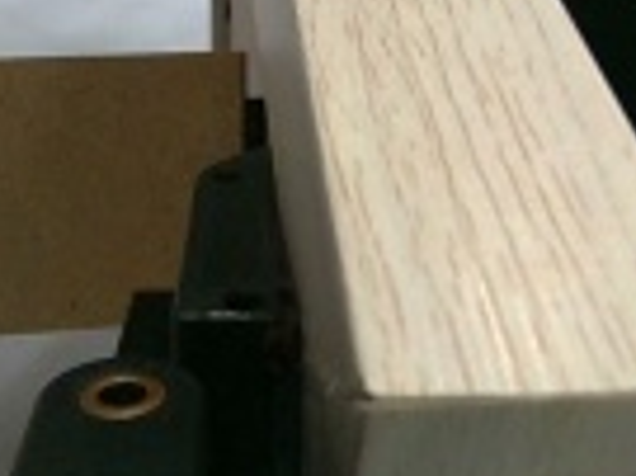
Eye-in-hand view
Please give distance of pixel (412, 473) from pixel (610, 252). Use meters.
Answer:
0.019 m
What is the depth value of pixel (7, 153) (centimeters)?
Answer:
20.5 cm
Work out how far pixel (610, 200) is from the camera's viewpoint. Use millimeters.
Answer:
70 mm
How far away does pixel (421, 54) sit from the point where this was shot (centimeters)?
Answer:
8.2 cm
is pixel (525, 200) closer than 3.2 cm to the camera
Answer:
no
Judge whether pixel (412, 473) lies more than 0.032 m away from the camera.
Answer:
yes
